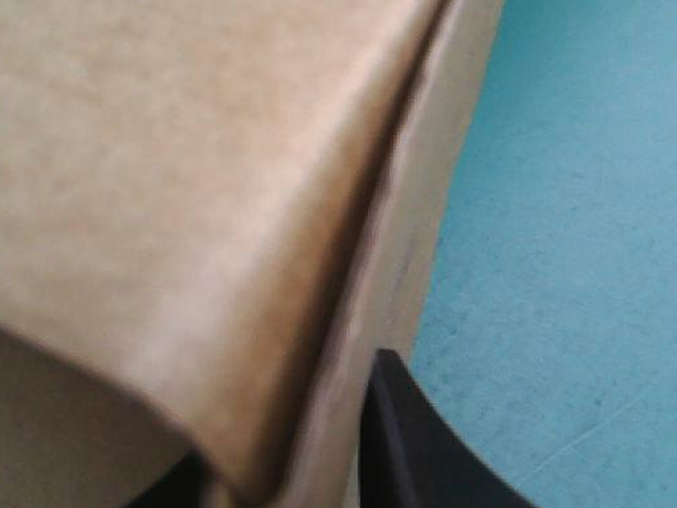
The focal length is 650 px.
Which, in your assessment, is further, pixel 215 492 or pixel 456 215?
pixel 456 215

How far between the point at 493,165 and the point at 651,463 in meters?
0.130

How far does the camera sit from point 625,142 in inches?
11.51

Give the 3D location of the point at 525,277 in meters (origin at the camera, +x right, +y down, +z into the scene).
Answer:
(0.074, 0.009, 0.265)

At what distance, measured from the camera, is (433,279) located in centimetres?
26.6

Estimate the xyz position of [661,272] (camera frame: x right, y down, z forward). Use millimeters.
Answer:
(127, 7, 263)

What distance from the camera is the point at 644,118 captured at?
298mm

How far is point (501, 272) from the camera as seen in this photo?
0.266m

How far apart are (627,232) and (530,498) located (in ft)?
0.373

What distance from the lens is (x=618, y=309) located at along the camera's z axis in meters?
0.257

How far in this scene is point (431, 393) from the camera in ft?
0.803

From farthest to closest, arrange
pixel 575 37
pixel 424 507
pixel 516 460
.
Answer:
pixel 575 37
pixel 516 460
pixel 424 507

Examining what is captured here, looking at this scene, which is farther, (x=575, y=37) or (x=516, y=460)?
(x=575, y=37)

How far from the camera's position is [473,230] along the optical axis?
275 millimetres

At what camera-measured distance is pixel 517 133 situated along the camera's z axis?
0.297 metres

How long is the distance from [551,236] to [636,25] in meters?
0.132

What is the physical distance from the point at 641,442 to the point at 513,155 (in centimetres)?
12.5

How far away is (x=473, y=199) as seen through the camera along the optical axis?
0.924 feet

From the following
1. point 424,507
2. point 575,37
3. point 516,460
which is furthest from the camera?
point 575,37

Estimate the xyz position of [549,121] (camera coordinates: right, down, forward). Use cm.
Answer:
(9.6, -6.0, 29.9)

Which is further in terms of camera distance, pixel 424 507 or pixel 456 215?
pixel 456 215

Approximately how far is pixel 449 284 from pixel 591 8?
0.173 meters
